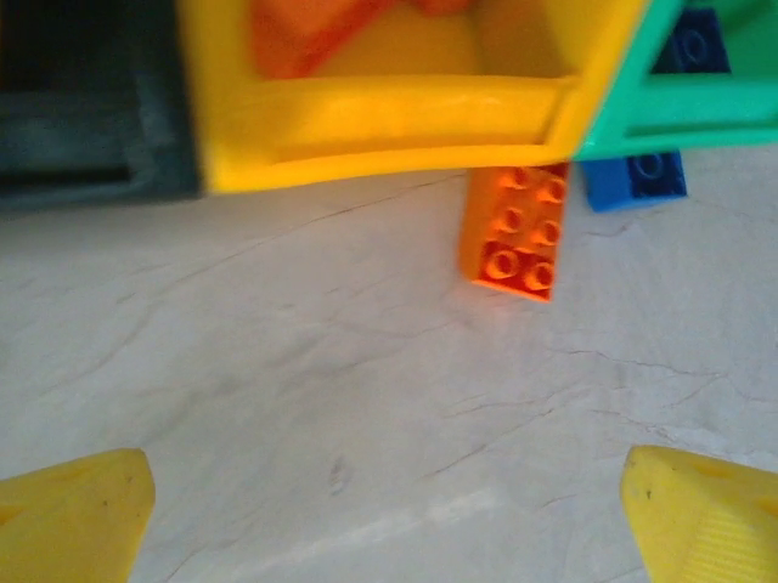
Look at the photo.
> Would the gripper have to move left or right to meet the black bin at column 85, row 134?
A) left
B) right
A
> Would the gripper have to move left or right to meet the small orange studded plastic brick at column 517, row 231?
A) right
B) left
A
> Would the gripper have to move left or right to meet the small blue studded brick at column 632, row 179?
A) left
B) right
B
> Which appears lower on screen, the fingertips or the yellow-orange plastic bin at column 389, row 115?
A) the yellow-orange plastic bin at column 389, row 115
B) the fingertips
B
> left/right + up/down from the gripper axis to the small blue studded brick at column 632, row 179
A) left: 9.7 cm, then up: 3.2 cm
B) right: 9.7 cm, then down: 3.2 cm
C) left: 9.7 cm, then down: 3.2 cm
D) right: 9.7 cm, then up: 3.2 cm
D
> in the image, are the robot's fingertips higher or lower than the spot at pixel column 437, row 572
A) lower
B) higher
B
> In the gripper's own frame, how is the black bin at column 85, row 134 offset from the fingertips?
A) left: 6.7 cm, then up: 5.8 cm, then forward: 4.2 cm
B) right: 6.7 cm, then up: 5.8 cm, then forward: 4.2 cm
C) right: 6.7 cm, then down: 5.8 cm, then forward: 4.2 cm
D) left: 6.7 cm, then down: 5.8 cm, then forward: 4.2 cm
A
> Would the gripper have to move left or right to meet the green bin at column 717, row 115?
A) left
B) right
B
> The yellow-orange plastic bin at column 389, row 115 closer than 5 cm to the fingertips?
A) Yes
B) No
B
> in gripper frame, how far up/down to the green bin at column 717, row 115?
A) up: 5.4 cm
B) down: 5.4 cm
A
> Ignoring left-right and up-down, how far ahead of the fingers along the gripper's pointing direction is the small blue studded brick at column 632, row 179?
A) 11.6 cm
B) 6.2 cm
A
